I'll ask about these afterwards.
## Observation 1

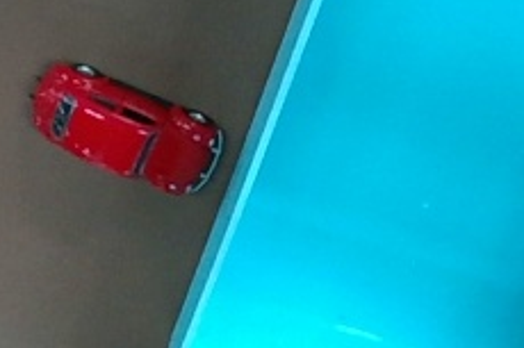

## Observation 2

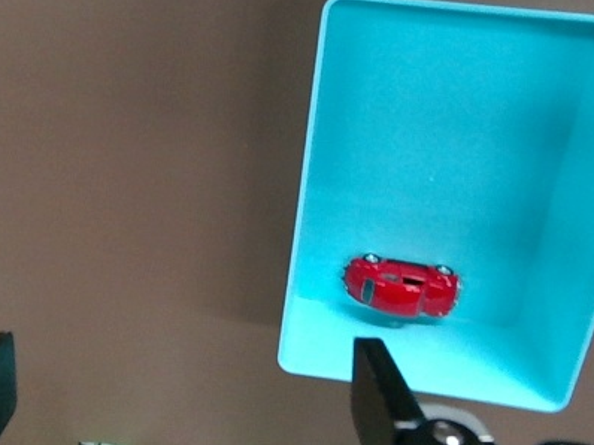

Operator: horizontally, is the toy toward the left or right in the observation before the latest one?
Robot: Left
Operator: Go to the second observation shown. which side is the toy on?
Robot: Right
